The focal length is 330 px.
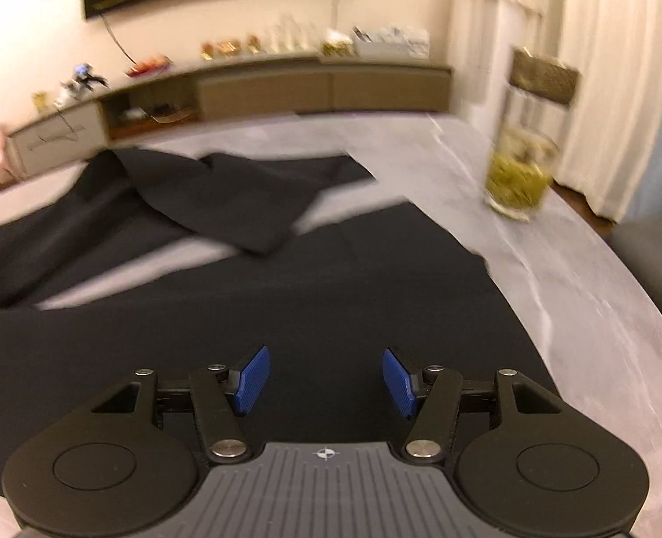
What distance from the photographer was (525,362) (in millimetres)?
168

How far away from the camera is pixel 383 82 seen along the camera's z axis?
51.17 inches

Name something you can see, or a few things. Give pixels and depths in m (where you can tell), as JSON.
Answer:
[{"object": "grey marble table", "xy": [563, 288], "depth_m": 0.215}, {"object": "low TV cabinet", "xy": [259, 94], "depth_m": 1.255}, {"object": "black garment", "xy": [312, 288], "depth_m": 0.210}, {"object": "grey sofa", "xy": [651, 253]}]

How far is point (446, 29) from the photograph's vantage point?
1420mm

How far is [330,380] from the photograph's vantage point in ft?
0.54

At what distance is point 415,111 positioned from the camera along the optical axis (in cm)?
141.3

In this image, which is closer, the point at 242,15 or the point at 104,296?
the point at 104,296

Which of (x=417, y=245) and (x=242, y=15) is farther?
(x=242, y=15)

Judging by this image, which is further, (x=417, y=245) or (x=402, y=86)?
(x=402, y=86)

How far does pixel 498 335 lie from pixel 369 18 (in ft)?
5.86

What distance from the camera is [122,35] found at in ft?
3.66

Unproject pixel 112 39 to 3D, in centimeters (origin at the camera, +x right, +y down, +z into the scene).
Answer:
(-112.2, -120.0, 110.7)

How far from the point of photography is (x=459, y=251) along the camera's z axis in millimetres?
241

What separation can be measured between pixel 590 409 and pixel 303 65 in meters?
1.47

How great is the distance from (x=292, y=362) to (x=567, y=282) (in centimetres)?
22.3

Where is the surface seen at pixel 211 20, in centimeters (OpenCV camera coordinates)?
(-58.7, -123.9, 121.2)

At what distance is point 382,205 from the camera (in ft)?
0.93

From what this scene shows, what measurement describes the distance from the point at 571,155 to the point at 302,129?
1.48m
